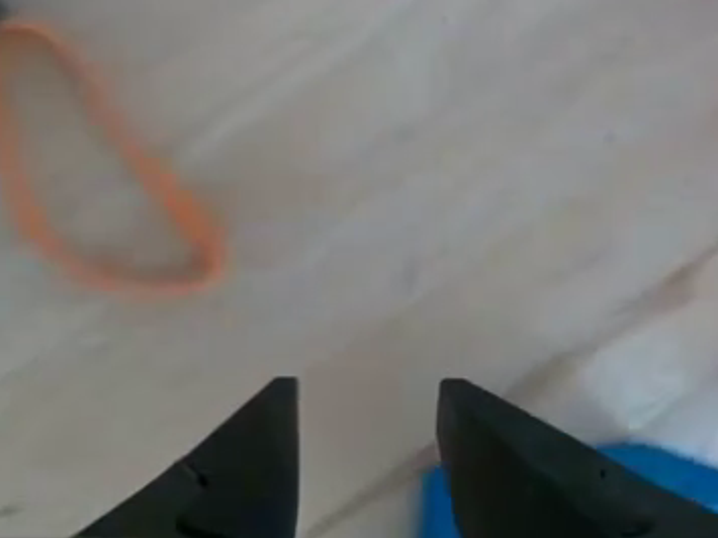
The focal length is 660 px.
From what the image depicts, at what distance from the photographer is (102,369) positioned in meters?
0.171

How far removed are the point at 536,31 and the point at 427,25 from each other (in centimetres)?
3.4

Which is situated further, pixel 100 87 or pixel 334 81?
pixel 334 81

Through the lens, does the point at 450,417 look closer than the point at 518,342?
Yes

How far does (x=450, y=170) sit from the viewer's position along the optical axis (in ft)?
0.636

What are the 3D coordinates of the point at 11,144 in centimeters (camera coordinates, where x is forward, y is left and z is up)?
(15.1, 8.3, 3.0)

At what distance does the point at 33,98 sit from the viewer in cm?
15.1

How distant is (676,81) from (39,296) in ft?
0.656

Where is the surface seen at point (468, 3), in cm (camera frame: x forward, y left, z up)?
(18.4, -3.0, 7.3)

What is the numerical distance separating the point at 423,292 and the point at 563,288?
0.050 metres

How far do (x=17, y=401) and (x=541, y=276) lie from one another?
0.159 meters

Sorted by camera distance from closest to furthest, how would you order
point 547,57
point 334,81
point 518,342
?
point 334,81 → point 547,57 → point 518,342

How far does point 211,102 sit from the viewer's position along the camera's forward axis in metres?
0.165

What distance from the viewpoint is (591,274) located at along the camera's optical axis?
221 mm

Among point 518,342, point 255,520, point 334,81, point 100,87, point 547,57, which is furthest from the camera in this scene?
point 518,342

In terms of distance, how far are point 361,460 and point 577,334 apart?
8.4cm

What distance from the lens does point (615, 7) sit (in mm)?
200

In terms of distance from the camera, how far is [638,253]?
0.741 feet

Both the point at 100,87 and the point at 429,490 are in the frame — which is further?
the point at 429,490

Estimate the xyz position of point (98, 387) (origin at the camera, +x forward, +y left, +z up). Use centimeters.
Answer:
(17.2, 7.1, -3.2)

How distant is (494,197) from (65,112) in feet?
0.400

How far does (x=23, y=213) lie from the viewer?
6.12 inches

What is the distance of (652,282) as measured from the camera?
231mm
